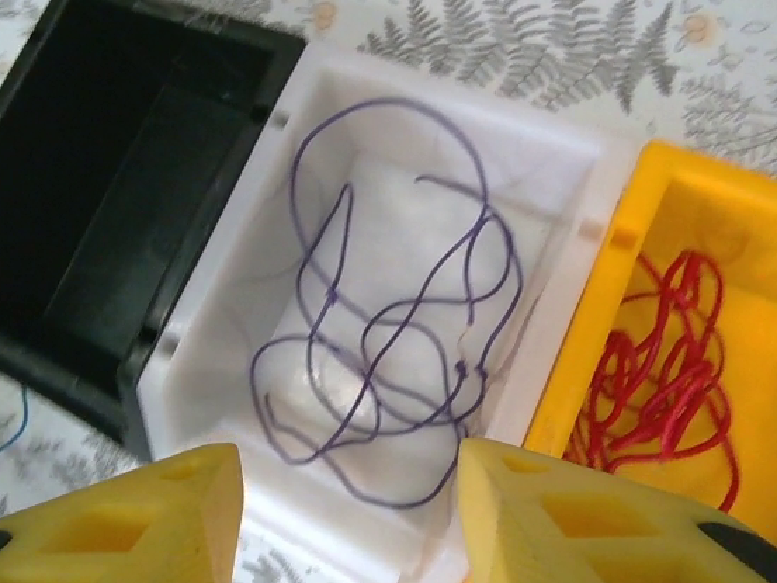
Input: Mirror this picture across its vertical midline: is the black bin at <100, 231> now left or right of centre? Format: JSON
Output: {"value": "right"}
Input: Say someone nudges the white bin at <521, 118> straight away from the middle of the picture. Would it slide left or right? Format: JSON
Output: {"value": "right"}
